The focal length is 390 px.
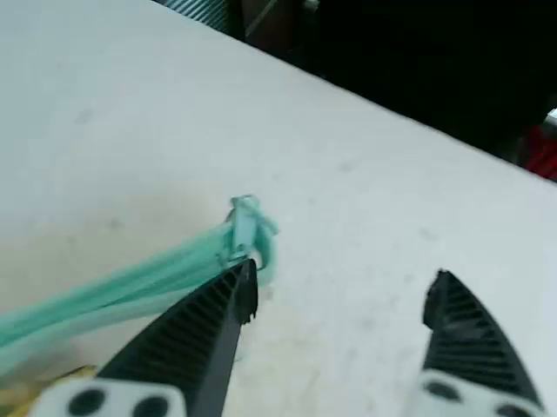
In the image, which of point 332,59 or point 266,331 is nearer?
point 266,331

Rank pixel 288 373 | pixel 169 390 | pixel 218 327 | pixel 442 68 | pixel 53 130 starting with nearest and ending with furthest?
pixel 169 390 < pixel 218 327 < pixel 288 373 < pixel 53 130 < pixel 442 68

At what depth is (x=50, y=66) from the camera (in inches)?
17.92

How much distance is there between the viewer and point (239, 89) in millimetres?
462

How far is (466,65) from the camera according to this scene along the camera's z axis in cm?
62.2

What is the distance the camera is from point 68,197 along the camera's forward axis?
381mm

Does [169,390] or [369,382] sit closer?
[169,390]

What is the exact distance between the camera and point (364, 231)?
0.388m

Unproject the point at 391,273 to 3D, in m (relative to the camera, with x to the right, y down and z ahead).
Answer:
(0.098, 0.061, 0.371)

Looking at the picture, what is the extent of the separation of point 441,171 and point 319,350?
0.236 metres

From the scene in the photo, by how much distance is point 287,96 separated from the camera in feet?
1.522

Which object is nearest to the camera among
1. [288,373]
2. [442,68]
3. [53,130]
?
[288,373]

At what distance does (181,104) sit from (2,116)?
0.618ft

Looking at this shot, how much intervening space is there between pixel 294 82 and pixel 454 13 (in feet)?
0.878

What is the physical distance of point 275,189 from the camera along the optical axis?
403 millimetres

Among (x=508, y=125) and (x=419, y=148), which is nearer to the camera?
(x=419, y=148)

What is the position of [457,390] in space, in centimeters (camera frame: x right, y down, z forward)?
(3.2, 3.4, 7.4)

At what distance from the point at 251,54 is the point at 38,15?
0.897 feet

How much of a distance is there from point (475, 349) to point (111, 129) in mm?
422

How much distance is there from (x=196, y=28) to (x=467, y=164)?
371 mm

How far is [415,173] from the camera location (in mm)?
427

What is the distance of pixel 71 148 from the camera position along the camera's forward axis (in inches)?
16.05

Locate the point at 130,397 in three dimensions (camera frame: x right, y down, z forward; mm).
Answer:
(-29, 35, 72)
